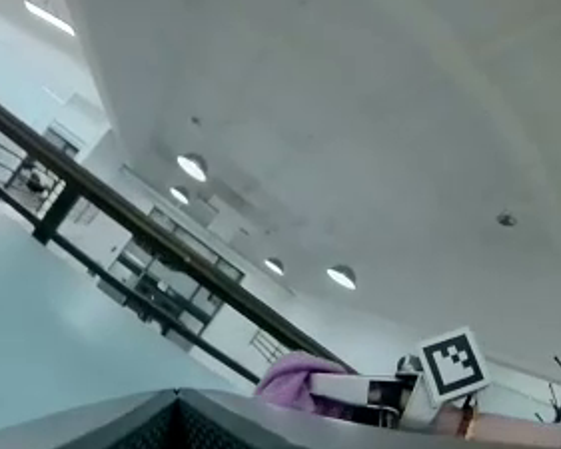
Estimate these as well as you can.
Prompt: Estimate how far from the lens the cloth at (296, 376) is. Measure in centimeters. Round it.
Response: About 34 cm.

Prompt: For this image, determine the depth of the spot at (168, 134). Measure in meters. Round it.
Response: About 5.13 m.

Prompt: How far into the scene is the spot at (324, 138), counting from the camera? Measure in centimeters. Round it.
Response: About 397 cm.

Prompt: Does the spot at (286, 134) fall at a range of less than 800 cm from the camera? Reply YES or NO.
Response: YES.

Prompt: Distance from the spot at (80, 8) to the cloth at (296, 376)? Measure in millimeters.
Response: About 3323 mm.

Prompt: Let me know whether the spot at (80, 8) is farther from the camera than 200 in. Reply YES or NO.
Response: NO.

